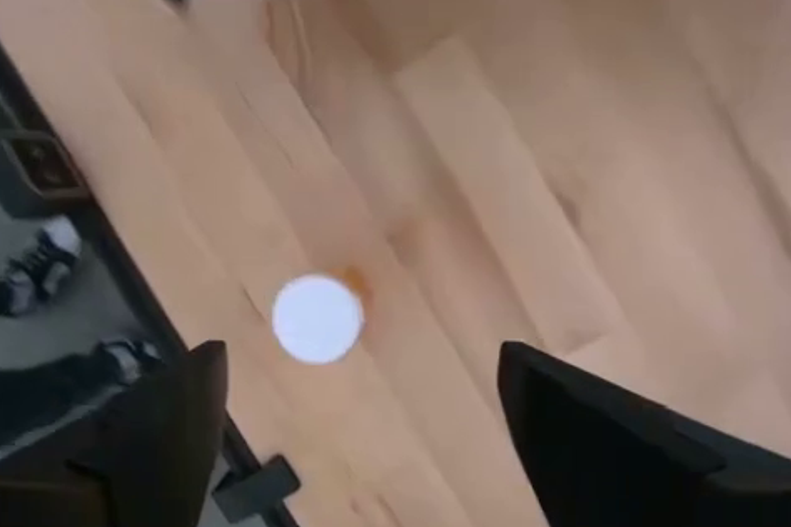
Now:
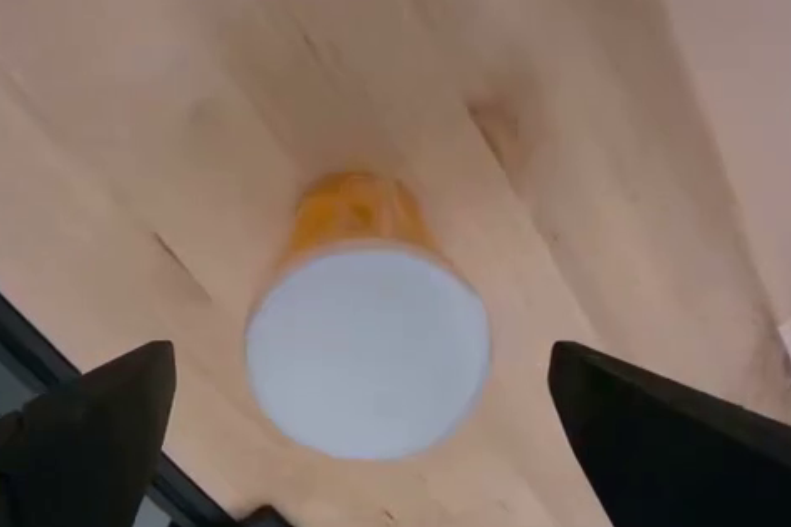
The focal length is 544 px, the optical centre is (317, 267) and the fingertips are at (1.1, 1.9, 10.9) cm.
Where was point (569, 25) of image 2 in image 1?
[430, 202]
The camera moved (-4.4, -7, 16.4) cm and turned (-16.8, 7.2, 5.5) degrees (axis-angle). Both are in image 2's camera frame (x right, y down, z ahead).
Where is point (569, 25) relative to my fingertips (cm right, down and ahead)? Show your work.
In image 1: (430, 202)
Lens distortion: small
With the camera's turn undone = (430, 202) rotated by (16.8, -7.2, -5.5) degrees = (351, 24)
Parallax in x = 351 - 569 = -218 px
Pixels from centre = 351 - 317 = 34 px
Depth = (focal length * move right - pixels from centre * move ahead) / parallax = (544 * (-4.4) - 34 * 16.4) / (-218) = (-2393.6 - 557.6) / (-218) = -2951.2 / (-218) = 13.5 cm
Right of the camera = (x - centre x) * depth / focal length = (569 - 317) * 13.5 / 544 = 6.3 cm
Down from the camera = (y - centre y) * depth / focal length = (25 - 267) * 13.5 / 544 = -6.0 cm
From the fingertips = (right, down, depth) - fingertips = (6.3, -6.0, 13.5) - (1.1, 1.9, 10.9) = (5.2, -7.9, 2.6) cm
Is that point where the fingertips would close? no
